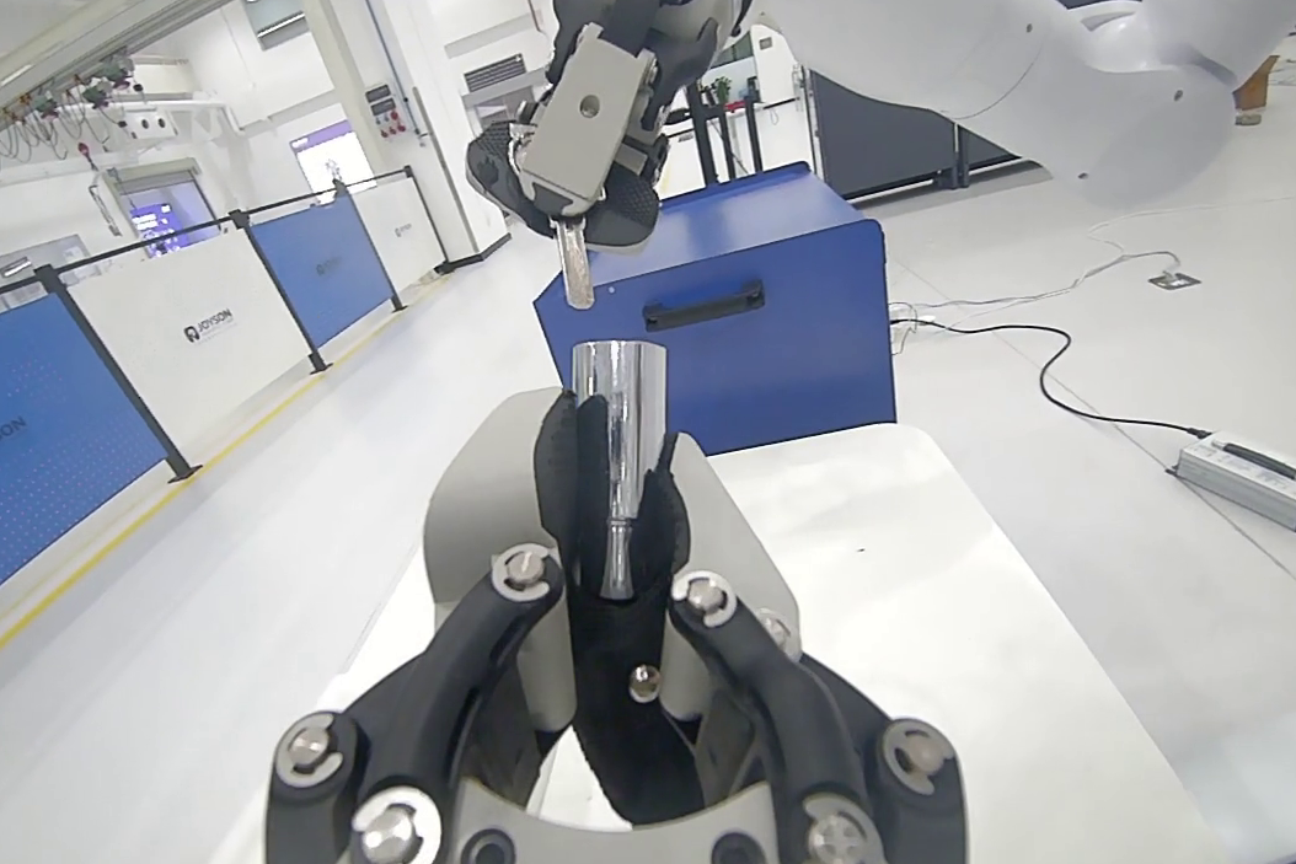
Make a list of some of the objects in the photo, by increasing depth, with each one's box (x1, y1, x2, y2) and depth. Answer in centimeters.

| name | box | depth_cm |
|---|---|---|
| blue metal toolbox | [535, 163, 895, 454] | 66.7 |
| white barrier panel | [73, 232, 309, 457] | 342.5 |
| blue barrier panel | [251, 195, 393, 349] | 455.2 |
| white barrier panel | [353, 178, 444, 291] | 562.3 |

